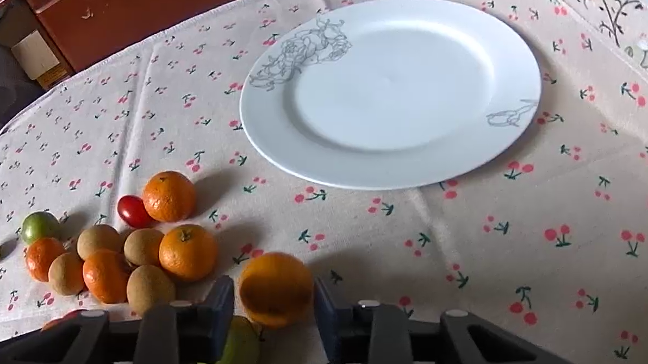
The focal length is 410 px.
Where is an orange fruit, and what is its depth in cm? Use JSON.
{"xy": [275, 285], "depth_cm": 14.8}
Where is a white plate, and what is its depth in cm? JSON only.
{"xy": [399, 91], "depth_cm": 25.4}
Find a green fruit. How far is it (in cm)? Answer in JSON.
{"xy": [39, 224], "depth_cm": 26.7}
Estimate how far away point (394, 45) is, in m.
0.28
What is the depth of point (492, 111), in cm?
21.0
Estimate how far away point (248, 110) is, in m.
0.27
